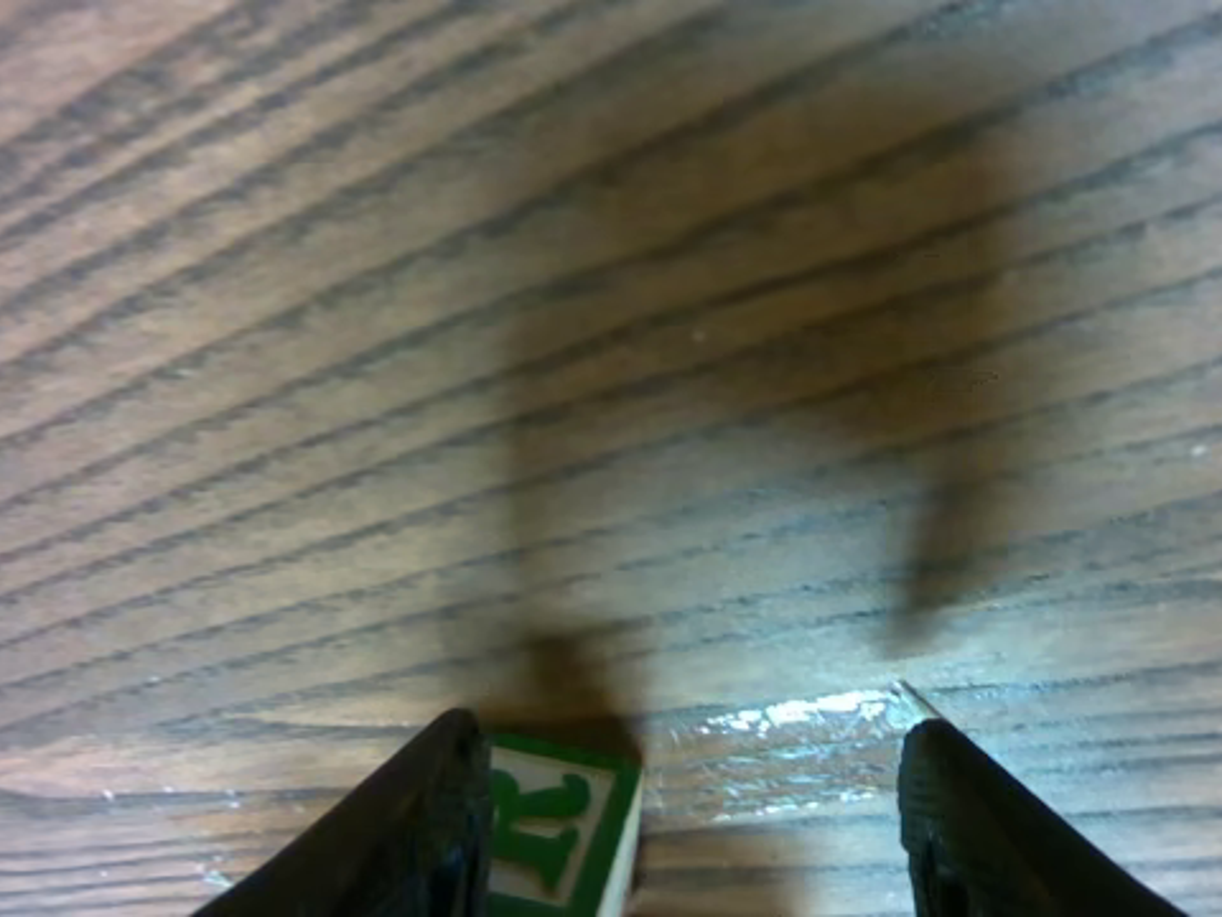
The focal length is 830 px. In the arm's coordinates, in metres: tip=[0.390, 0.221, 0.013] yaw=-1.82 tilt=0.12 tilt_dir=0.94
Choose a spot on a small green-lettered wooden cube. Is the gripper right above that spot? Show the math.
Small green-lettered wooden cube: pixel (561, 788)
Spot straight below the gripper: (731, 663)
Gap right in the image ~ -0.022 m
Gap up in the image ~ -0.018 m
Image right, in the arm's axes = (cos(yaw), sin(yaw)) = (cos(-1.82), sin(-1.82)) = (-0.247, -0.969)
Image up, in the arm's axes = (-sin(yaw), cos(yaw)) = (0.969, -0.247)
Move = gap right * image right + gap up * image up = -0.022 * (-0.247, -0.969) + (-0.018) * (0.969, -0.247) = (-0.012, 0.026) m
Goal = tip + move = (0.390, 0.221) + (-0.012, 0.026) = (0.378, 0.247) m
Length of the move = sqrt((-0.012)**2 + 0.026**2) = 0.029 m
Lined up (within 0.02 m)? 0.029 >= 0.02, so no
